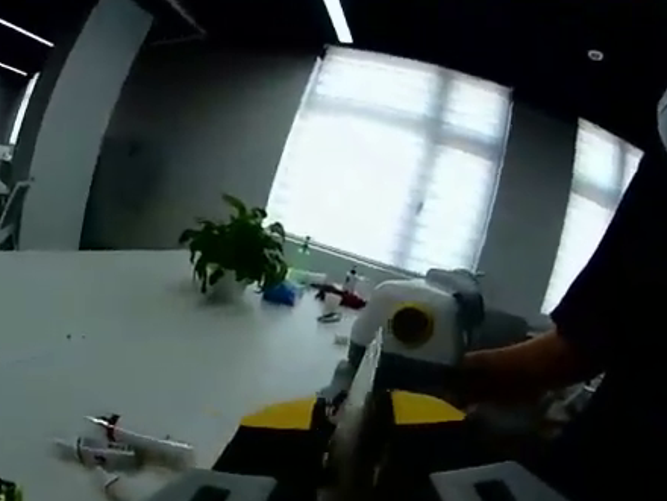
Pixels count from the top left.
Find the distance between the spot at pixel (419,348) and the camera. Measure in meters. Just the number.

0.189

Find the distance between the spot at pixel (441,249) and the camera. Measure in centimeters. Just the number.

243.1

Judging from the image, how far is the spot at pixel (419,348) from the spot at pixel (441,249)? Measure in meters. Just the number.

2.380

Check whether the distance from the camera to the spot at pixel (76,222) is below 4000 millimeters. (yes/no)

Yes

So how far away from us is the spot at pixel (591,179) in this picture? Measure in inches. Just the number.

82.7

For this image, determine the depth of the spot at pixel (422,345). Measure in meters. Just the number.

0.188

